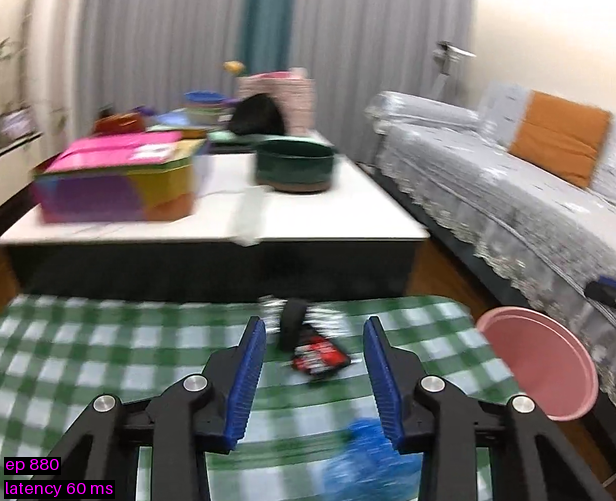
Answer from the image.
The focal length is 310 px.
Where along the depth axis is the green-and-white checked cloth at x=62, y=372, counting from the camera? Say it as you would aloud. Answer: ten inches
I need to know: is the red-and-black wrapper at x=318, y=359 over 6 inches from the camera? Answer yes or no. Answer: yes
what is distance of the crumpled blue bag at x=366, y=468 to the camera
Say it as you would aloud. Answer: eight inches
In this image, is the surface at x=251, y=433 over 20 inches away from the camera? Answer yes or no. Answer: no
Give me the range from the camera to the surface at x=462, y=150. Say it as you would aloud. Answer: forty-three inches
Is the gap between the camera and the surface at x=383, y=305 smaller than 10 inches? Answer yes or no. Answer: no
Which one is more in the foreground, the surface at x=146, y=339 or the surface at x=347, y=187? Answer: the surface at x=146, y=339
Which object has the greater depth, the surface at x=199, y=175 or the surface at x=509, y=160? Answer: the surface at x=509, y=160
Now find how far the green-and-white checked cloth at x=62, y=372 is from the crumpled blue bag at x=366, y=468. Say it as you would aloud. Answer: thirteen inches
